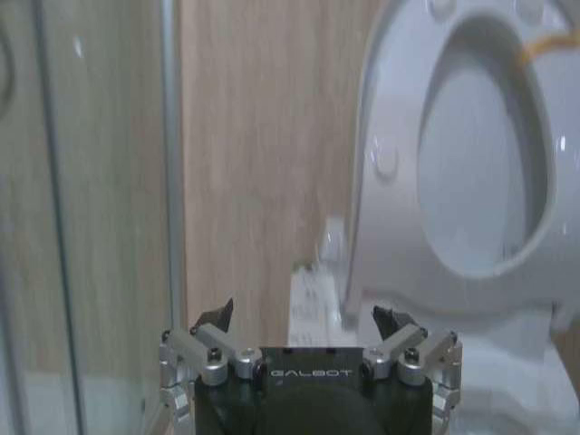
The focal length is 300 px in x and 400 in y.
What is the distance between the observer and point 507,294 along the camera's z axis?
0.402 metres

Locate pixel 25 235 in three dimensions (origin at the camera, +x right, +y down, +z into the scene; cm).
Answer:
(-32.6, 1.3, 36.2)

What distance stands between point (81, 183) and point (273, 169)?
0.397m

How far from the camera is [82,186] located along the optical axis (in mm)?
454

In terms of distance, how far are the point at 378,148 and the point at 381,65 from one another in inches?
4.34

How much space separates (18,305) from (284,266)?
507mm

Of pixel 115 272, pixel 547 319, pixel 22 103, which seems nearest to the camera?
pixel 22 103

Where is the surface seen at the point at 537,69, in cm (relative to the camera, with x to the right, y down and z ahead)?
(37.6, -17.3, 43.7)

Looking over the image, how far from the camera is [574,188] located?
0.417 meters

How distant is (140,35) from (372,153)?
51.0 centimetres

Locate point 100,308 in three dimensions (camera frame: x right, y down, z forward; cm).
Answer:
(-35.4, 12.2, 54.7)

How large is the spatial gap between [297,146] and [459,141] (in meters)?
0.357

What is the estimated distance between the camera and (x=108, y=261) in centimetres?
55.6

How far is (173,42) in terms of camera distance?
2.220ft

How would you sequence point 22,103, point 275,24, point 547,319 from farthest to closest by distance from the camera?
point 275,24
point 547,319
point 22,103

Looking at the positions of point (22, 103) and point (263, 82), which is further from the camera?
point (263, 82)

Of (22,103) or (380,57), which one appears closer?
(22,103)

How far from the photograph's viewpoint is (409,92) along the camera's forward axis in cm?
44.2

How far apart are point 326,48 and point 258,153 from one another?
0.828 feet

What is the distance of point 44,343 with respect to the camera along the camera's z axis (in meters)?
0.419

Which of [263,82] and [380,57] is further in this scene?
[263,82]

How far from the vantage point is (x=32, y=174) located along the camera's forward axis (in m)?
0.359

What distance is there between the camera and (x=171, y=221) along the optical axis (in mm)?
734
